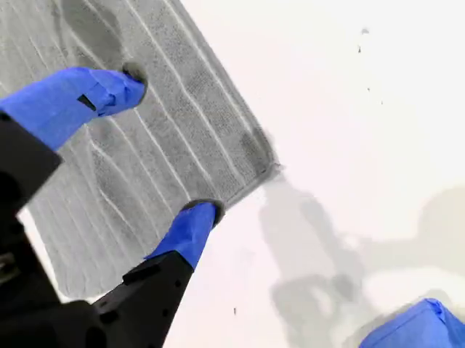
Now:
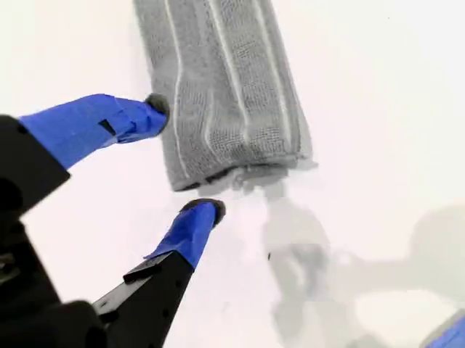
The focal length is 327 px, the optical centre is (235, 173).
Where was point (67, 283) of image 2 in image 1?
out of view
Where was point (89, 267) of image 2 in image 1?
out of view
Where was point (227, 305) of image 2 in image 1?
out of view
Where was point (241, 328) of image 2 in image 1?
out of view
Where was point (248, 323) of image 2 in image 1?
out of view
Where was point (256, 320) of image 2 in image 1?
out of view
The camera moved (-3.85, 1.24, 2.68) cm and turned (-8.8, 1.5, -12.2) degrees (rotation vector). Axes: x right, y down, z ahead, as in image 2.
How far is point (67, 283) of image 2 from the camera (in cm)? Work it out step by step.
Match in image 1: out of view, so can't triangulate
Depth: about 26.4 cm
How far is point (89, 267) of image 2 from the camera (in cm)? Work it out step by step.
Match in image 1: out of view, so can't triangulate
Depth: about 25.4 cm
